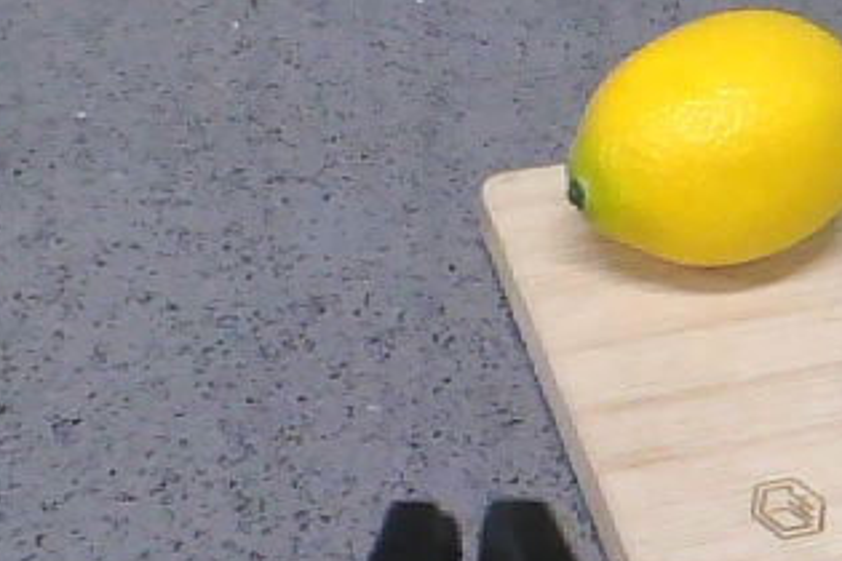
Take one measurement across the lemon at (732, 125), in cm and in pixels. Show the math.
Actual span: about 7.1 cm
Edges: (686, 263), (770, 12)
Apparent span = sqrt((770 - 686)^2 + (263 - 12)^2) = 265 px
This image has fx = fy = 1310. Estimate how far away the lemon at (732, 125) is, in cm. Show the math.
Distance = focal length * actual span / apparent span = 1310 * 7.1 / 265 = 35.1 cm
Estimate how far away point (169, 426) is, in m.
0.353
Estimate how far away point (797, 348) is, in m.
0.349
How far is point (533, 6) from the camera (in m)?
0.521
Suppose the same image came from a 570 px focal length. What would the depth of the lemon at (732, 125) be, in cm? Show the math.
Distance = focal length * actual span / apparent span = 570 * 7.1 / 265 = 15.3 cm
